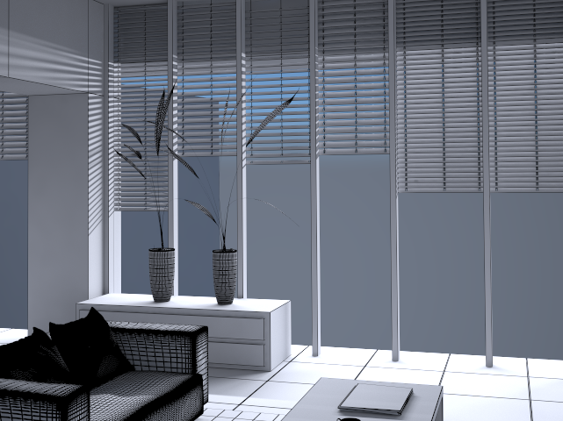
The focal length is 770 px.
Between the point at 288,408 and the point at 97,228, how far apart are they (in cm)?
271

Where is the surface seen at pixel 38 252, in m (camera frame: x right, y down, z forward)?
(-2.15, 0.36, 6.87)

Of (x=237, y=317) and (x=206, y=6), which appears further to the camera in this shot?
(x=206, y=6)

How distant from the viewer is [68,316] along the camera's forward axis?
6.81m

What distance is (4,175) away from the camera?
43.7 feet

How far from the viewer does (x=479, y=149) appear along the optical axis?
242 inches

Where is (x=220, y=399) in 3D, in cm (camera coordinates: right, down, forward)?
(-41, 125, 526)

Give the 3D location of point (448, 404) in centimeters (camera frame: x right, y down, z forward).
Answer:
(108, 125, 510)

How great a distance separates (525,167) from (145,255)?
12.0 meters

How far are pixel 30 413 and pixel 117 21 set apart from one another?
459cm

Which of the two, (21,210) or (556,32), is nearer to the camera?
(556,32)

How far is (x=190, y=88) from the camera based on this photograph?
6.81 m

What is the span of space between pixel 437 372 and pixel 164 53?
11.7 ft

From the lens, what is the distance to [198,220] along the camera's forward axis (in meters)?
18.9

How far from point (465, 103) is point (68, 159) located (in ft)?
11.2

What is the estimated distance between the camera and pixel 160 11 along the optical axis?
23.3 feet

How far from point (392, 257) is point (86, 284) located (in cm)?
263

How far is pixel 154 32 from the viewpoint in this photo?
7.12 m

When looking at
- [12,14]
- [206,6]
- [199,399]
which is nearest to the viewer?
[199,399]

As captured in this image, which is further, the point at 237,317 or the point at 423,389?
the point at 237,317

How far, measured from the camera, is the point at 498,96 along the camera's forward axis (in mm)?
6100

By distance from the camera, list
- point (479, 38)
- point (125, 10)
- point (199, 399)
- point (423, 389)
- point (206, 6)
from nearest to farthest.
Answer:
point (423, 389), point (199, 399), point (479, 38), point (206, 6), point (125, 10)

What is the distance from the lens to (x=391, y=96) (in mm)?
6193
